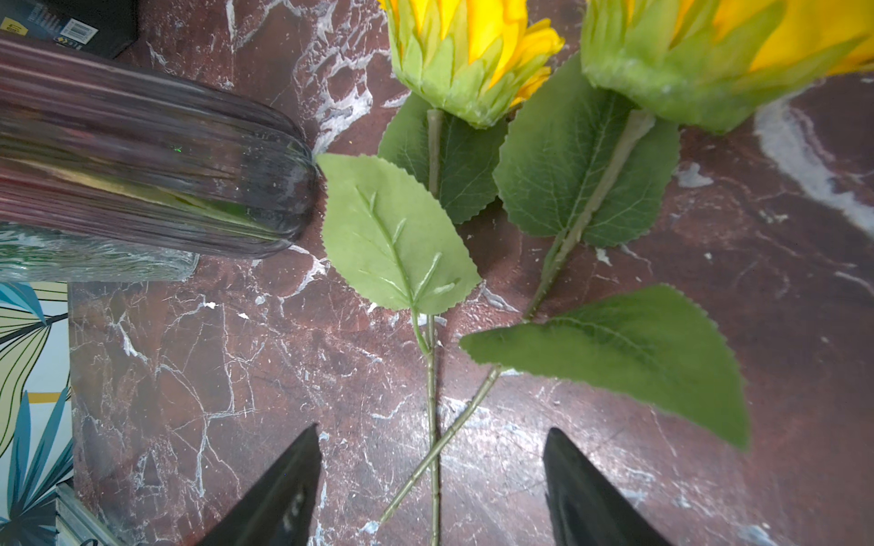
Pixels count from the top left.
In the end effector frame, what up/down move lines me up with the green stem at pixel (642, 120)? Tell me briefly.
Answer:
I'd say 83 mm up.
how much further forward from the gripper tips to the big leaf at pixel (566, 128)
Tell me briefly.
Answer:
77 mm ahead.
Determine if the end effector, advanced 100 mm along its pointing direction, would still be short of the green stem at pixel (642, 120).
Answer:
no
Left or right of the claw is the big leaf at pixel (566, 128)? Tell me briefly.
Answer:
Right, judging by the image.
Where does the big leaf at pixel (566, 128) lie vertically with respect to the gripper's line of approach, according to the wrist camera? Tell me briefly.
Answer:
The big leaf at pixel (566, 128) is 80 mm up.
gripper to the green stem at pixel (642, 120): go left or go right? Tell me briefly.
Answer:
My answer: right.
